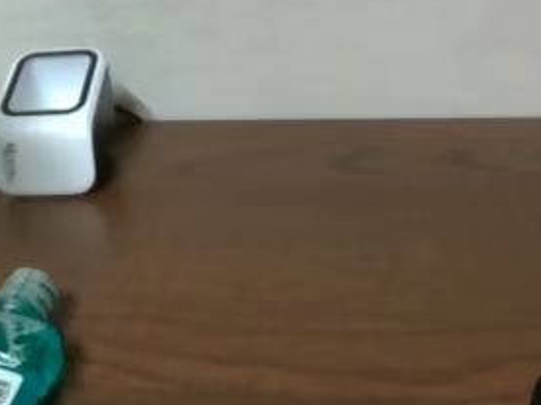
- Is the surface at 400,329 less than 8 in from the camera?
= no
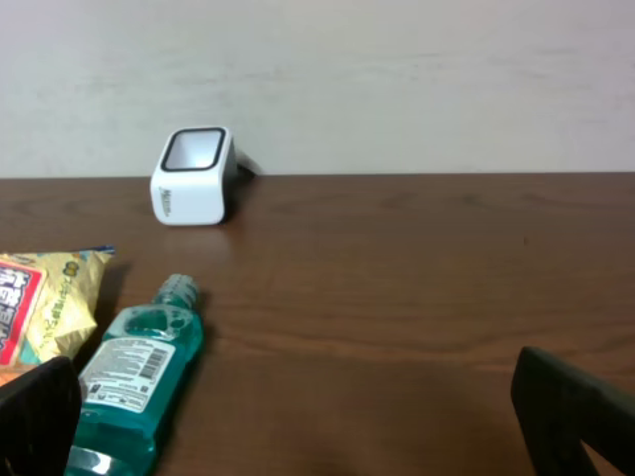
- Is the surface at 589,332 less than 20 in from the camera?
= yes
